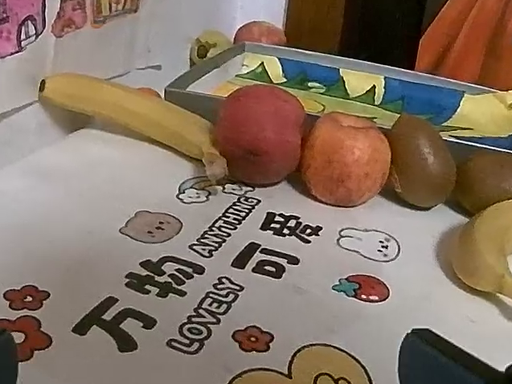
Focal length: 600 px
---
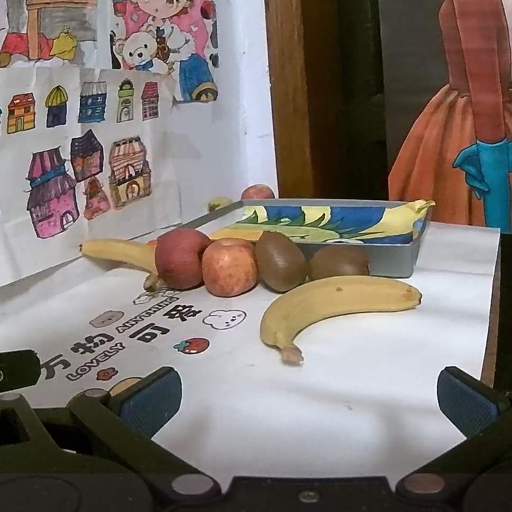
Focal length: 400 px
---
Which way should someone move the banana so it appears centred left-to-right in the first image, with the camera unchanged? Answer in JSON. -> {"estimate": "right"}
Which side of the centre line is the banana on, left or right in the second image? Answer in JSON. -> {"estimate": "right"}
